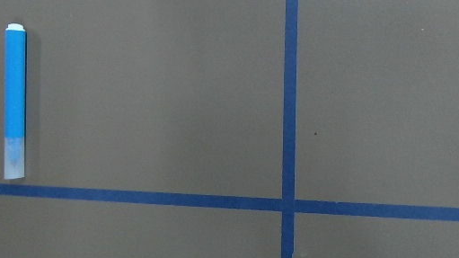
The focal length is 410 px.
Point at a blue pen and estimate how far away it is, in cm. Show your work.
Location: (16, 103)
Endpoints: (13, 179), (16, 23)
Size in pixels = √((16 − 13)² + (179 − 23)²) = 156 px
True size ≈ 13.6 cm
Depth = focal length × true size / size in pixels = 410 × 13.6 / 156 = 35.7 cm
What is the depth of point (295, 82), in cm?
33.4
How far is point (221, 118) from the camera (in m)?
0.34
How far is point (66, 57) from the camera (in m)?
0.36
